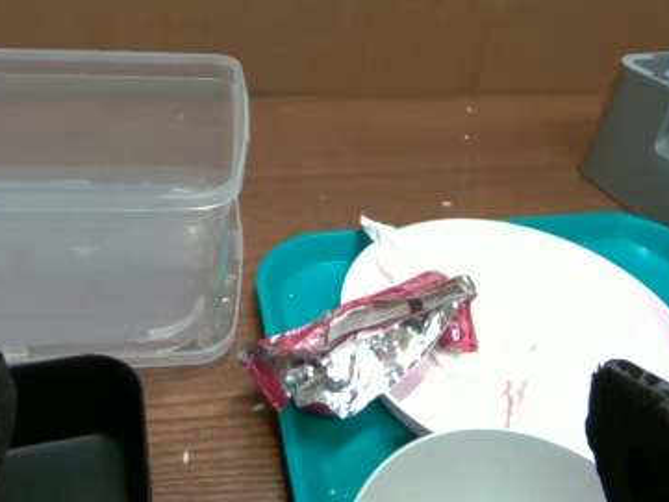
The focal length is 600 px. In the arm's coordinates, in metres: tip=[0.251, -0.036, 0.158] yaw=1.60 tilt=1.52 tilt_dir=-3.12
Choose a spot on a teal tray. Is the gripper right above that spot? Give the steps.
Teal tray: pixel (336, 449)
Spot straight below the gripper: below the picture
Offset right in the picture ≈ 0.028 m
Offset up in the picture ≈ 0.109 m
Picture right, in the arm's axes = (cos(yaw), sin(yaw)) = (cos(1.60), sin(1.60)) = (-0.029, 1.000)
Picture up, in the arm's axes = (-sin(yaw), cos(yaw)) = (-1.000, -0.029)
Move = offset right × picture right + offset up × picture up = 0.028 × (-0.029, 1.000) + 0.109 × (-1.000, -0.029) = (-0.110, 0.025) m
New position = tip + move = (0.251, -0.036) + (-0.110, 0.025) = (0.141, -0.011) m
Distance to move = √((-0.110)² + 0.025²) = 0.113 m
Lined up (within 0.02 m)? 0.113 ≥ 0.02, so no
